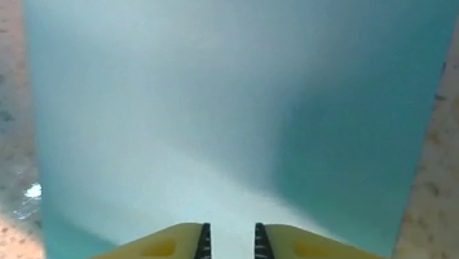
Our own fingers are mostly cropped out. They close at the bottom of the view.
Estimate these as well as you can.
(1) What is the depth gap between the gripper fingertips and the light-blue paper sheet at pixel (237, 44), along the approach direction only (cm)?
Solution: 2.0
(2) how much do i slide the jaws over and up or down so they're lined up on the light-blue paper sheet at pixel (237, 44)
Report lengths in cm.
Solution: 0.1 right; 3.2 up
